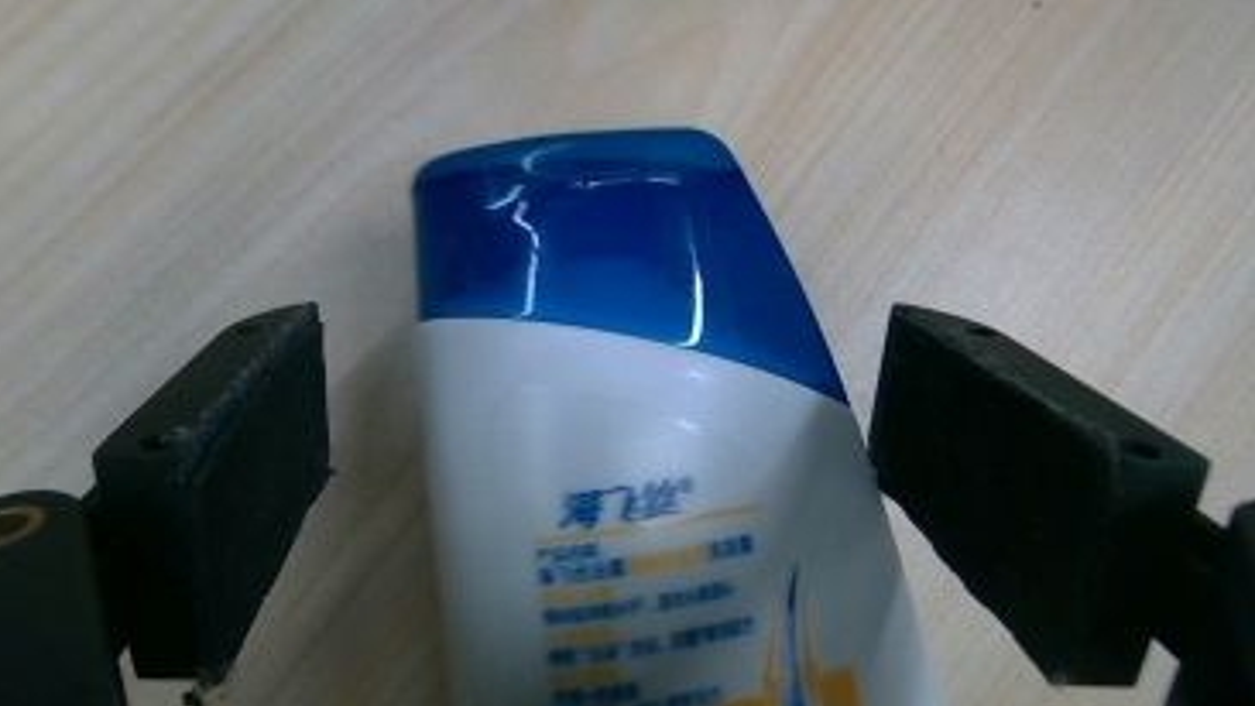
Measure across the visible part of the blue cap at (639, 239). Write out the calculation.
Actual size ≈ 4.8 cm
Edge pixels: (414, 195), (795, 270)
Size in the image = √((795 − 414)² + (270 − 195)²) = 388 px
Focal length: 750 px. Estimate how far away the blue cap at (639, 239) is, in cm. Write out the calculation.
Distance from the camera = focal length × actual size ÷ size in the image = 750 × 4.8 ÷ 388 = 9.3 cm
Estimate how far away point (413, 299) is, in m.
0.117
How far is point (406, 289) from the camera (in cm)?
11.7
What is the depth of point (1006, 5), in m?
0.133
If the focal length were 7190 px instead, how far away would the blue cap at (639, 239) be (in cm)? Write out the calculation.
Distance from the camera = focal length × actual size ÷ size in the image = 7190 × 4.8 ÷ 388 = 88.9 cm
